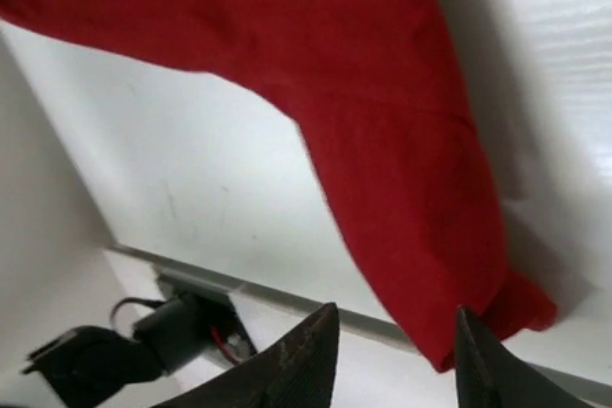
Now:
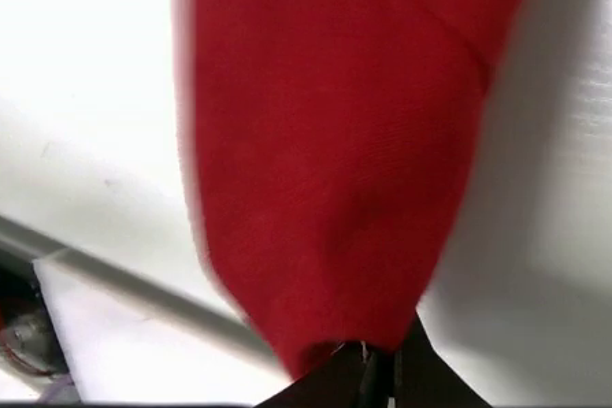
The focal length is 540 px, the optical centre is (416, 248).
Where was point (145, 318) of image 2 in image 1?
[291, 315]
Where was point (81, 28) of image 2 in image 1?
[219, 150]
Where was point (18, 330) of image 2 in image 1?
[230, 340]
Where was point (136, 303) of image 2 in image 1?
[285, 306]
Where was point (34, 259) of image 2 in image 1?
[229, 292]
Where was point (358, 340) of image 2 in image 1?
on the gripper
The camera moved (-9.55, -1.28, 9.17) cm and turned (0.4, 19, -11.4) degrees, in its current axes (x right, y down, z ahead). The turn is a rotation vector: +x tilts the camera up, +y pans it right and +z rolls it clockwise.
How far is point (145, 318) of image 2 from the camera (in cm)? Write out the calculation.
In image 1: (291, 315)
Lens distortion: small
Without the rotation = (291, 315) rotated by (-0.4, -19, 11.4) degrees = (65, 280)
Shift in x = 65 − 145 = -80 px
Pixels from centre = 65 − 416 = -351 px
Depth = (focal length × move right − pixels from centre × move ahead) / shift = (540 × (-9.55) − (-351) × 9.17) / (-80) = (-5157 − (-3218.67)) / (-80) = -1938.33 / (-80) = 24.2 cm
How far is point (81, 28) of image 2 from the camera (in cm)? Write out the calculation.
In image 1: (219, 150)
Lens distortion: small
Without the rotation = (219, 150) rotated by (-0.4, -19, 11.4) degrees = (11, 70)
Shift in x = 11 − 81 = -70 px
Pixels from centre = 11 − 416 = -405 px
Depth = (focal length × move right − pixels from centre × move ahead) / shift = (540 × (-9.55) − (-405) × 9.17) / (-70) = (-5157 − (-3713.85)) / (-70) = -1443.15 / (-70) = 20.6 cm
